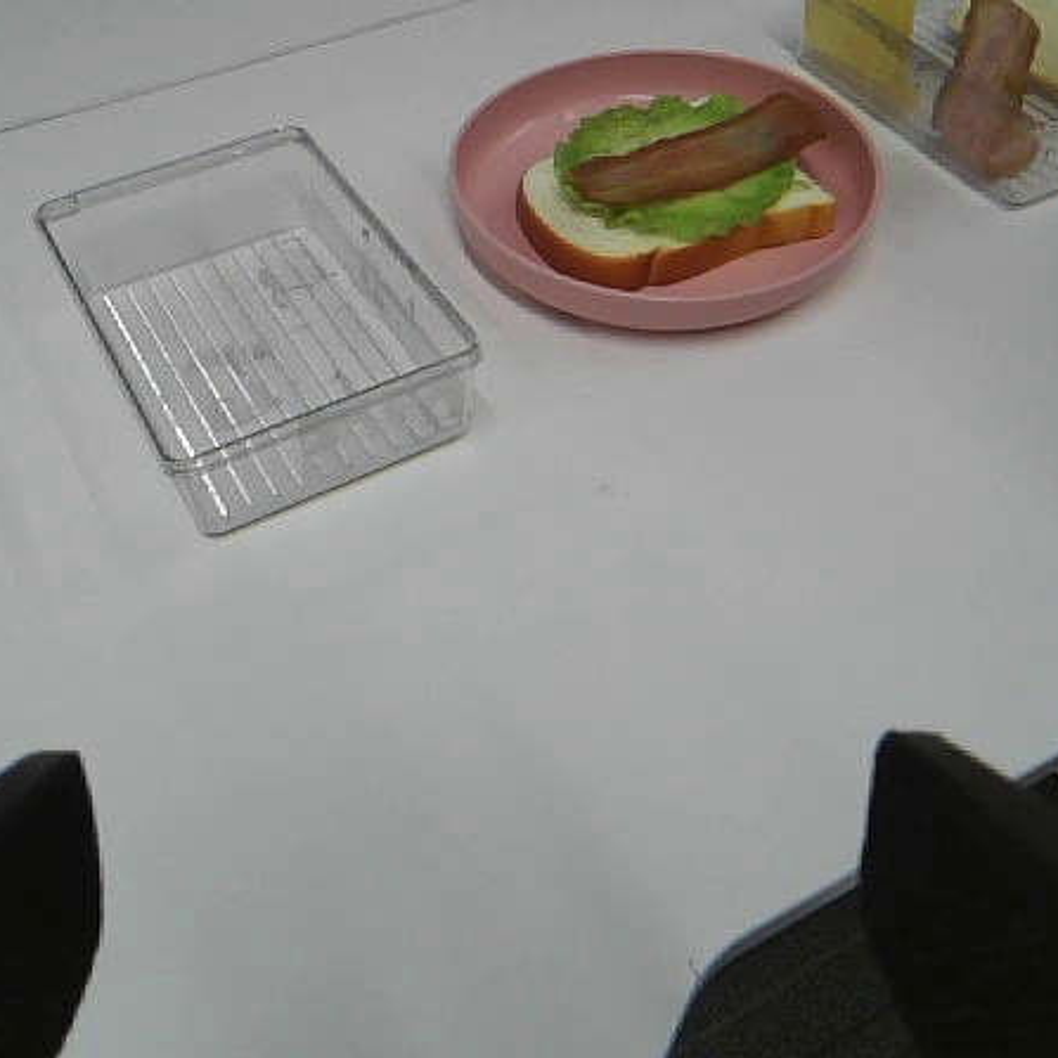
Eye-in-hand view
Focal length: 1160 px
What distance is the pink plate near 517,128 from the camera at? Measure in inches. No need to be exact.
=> Approximately 25 inches.
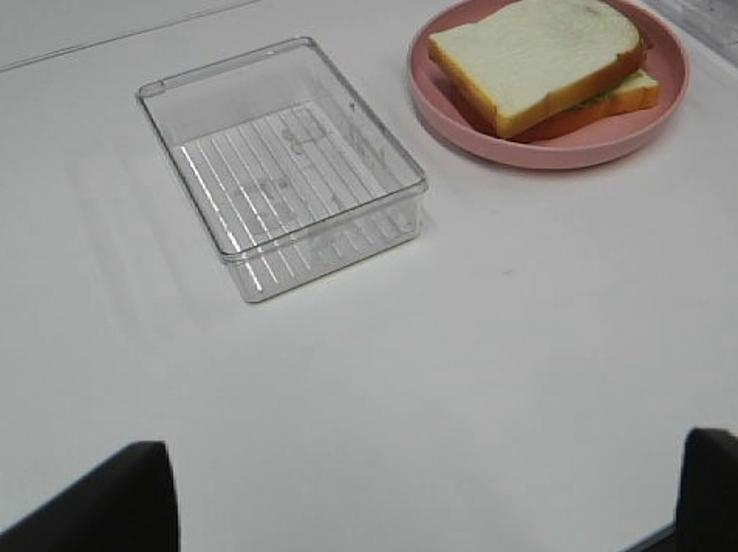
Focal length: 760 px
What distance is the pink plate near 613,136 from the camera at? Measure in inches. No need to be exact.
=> Approximately 22 inches.
